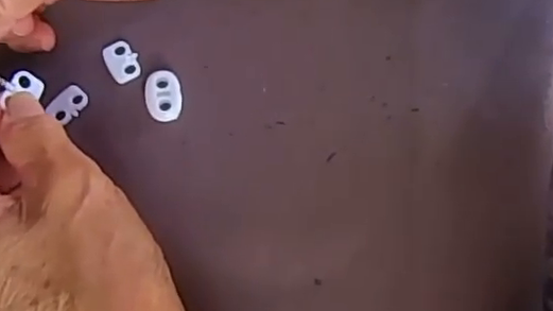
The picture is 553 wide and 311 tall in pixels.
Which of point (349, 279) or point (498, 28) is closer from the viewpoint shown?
point (349, 279)

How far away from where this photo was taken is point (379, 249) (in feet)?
0.87

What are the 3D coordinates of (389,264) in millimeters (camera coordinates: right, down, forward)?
(44, 44, 265)

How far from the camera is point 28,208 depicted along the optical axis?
0.643 feet

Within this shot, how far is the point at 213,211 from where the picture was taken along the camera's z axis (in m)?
0.26

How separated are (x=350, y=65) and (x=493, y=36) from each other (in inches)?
2.56

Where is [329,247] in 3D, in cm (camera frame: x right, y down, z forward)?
(2.1, 3.7, 26.5)

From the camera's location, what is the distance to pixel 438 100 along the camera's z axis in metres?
0.28

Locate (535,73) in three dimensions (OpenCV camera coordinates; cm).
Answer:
(11.2, -3.6, 29.4)

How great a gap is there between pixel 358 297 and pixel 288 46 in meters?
0.11

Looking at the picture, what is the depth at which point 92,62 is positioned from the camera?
27.7 centimetres

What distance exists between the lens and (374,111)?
0.928ft

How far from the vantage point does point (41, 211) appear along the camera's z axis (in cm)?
19.2

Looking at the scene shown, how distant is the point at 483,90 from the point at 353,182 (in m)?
0.07

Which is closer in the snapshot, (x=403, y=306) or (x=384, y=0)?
(x=403, y=306)

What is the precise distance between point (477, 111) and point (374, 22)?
5.9 cm

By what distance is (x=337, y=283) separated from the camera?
0.26m

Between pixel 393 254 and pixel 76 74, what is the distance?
15.3 cm

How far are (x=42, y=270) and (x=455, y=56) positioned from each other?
19.8 cm

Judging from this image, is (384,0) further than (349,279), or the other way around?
(384,0)

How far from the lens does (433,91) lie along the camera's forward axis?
287 millimetres
